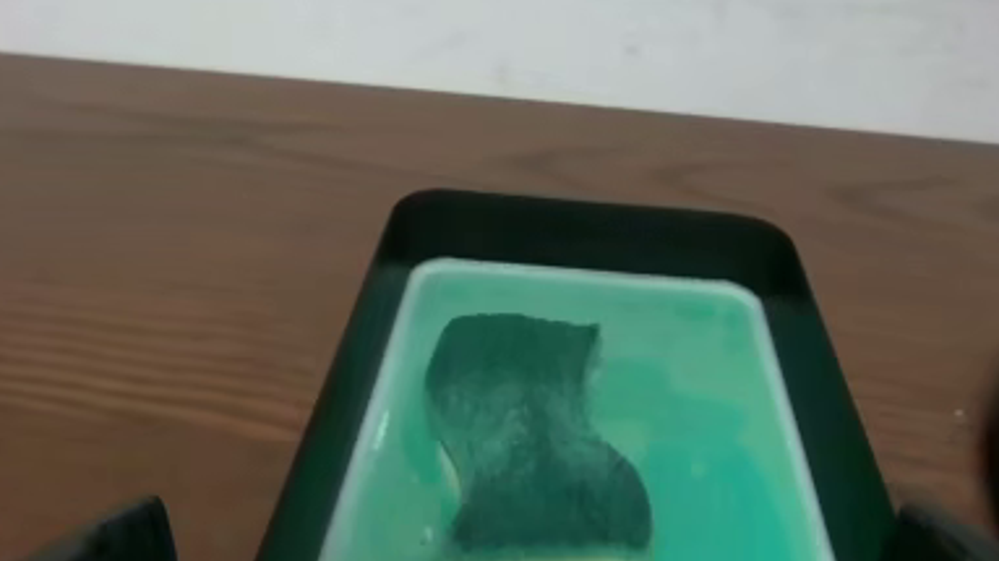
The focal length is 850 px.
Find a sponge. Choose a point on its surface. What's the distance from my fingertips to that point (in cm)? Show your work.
Where the fingertips would meet: at (522, 543), depth ≈ 9.5 cm
Sponge: at (551, 533), depth ≈ 25.5 cm
Ahead = object depth - fingertip depth = 25.5 - 9.5 = 16.0 cm
Right of the fingertips ≈ 0.7 cm
Down from the fingertips ≈ 5.3 cm
Total distance = sqrt(ahead^2 + right^2 + down^2) = sqrt(16.0^2 + 0.7^2 + 5.3^2) = 16.9 cm
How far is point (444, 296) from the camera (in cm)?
39.6
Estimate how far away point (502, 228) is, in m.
0.411
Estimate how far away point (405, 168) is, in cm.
51.3
